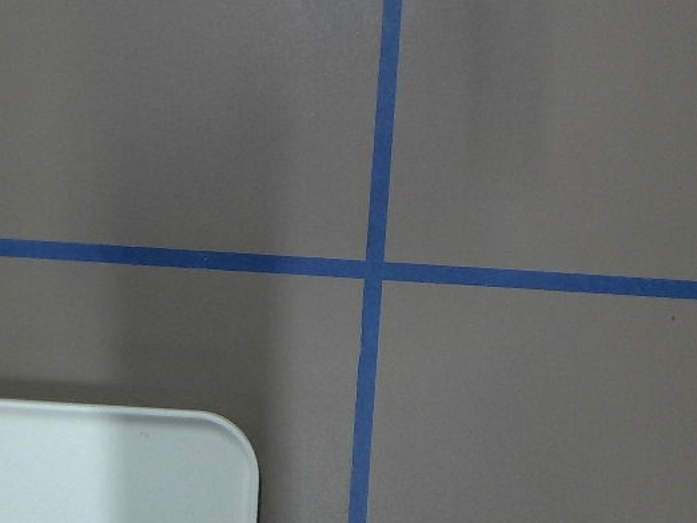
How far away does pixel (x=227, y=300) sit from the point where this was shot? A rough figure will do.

~341 millimetres

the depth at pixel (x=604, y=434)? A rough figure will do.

~348 millimetres

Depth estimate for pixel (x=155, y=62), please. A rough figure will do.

~333 millimetres

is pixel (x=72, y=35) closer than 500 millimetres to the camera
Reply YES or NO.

YES

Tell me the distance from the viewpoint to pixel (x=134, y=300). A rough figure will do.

~341 millimetres

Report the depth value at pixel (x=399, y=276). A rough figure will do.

~342 millimetres

